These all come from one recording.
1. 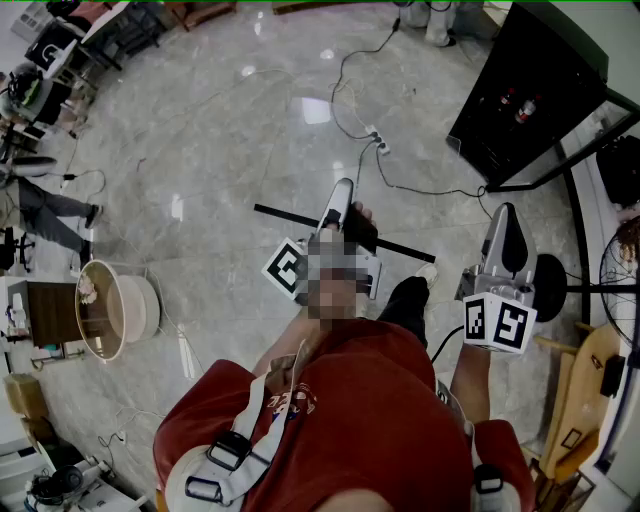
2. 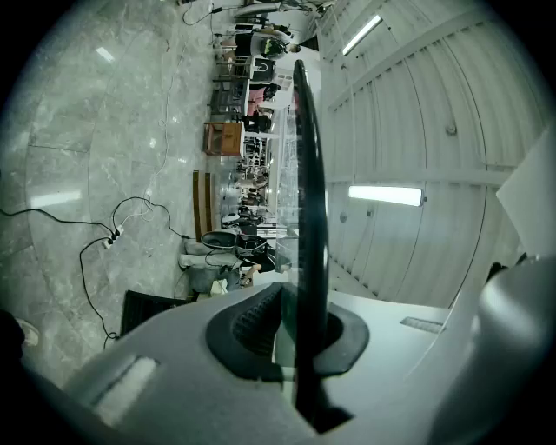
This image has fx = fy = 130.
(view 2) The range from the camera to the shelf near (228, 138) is 2.1 m.
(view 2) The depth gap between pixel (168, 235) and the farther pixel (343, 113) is 1.1 m.
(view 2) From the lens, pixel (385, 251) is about 1.7 m away.
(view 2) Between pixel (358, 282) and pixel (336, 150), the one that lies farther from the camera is pixel (336, 150).
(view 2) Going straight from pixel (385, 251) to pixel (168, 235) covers 3.0 m.
